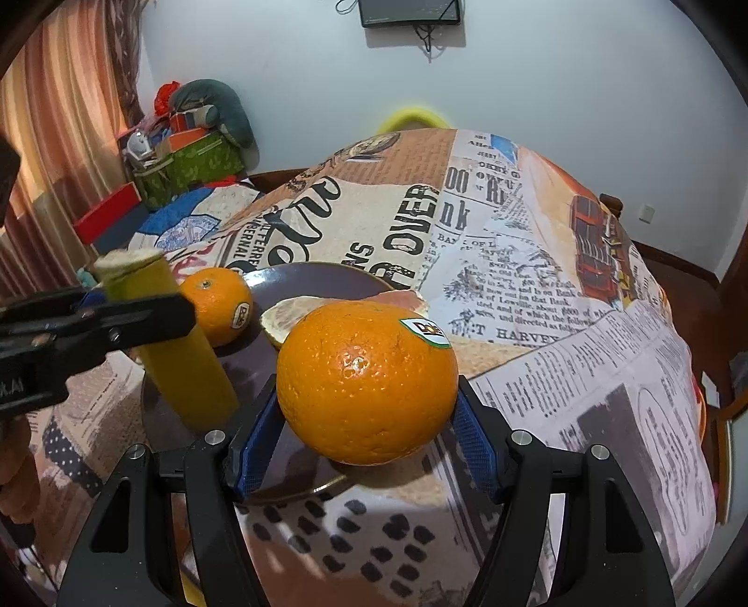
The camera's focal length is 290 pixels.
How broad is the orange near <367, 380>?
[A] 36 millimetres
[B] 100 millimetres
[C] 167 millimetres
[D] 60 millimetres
[D]
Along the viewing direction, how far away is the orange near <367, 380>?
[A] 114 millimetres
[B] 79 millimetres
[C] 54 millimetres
[B]
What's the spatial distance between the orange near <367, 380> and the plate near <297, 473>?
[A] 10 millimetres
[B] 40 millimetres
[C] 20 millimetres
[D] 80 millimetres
[D]
